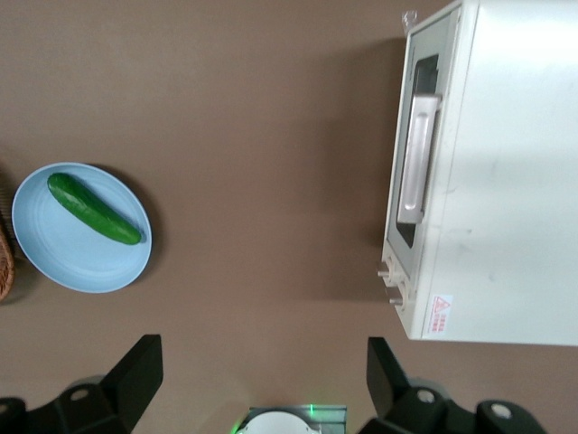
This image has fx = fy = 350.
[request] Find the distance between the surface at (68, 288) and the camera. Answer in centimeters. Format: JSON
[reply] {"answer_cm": 62.6}
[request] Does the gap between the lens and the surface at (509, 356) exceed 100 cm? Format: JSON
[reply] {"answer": false}
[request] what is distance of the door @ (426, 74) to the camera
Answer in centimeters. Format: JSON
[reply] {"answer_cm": 38.9}
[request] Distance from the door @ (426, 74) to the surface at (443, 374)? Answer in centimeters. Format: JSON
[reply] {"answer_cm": 57.6}
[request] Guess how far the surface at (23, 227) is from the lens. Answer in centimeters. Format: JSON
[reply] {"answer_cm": 56.7}
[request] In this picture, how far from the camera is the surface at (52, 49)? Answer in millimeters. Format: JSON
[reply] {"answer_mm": 497}
